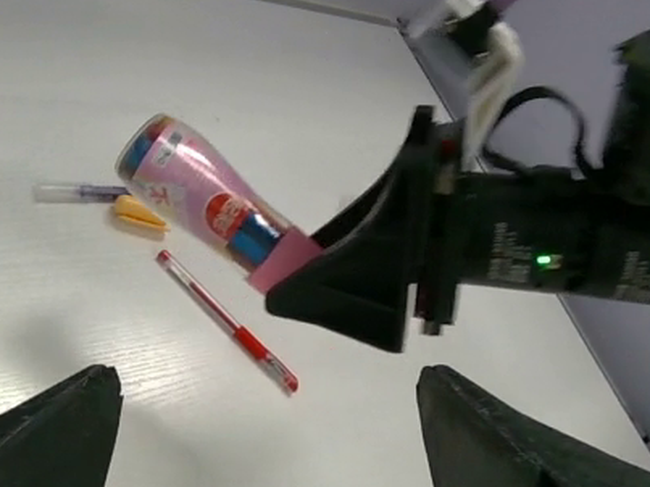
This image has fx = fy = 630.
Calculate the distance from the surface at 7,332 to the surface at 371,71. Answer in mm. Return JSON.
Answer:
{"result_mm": 593}
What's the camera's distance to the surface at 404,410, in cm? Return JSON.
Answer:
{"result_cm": 54.5}
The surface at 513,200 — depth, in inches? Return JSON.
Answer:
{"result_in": 11.6}
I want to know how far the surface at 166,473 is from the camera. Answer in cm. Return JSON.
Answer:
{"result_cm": 38.8}
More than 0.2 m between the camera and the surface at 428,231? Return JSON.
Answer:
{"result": true}
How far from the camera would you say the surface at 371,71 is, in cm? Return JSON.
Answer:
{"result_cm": 83.7}
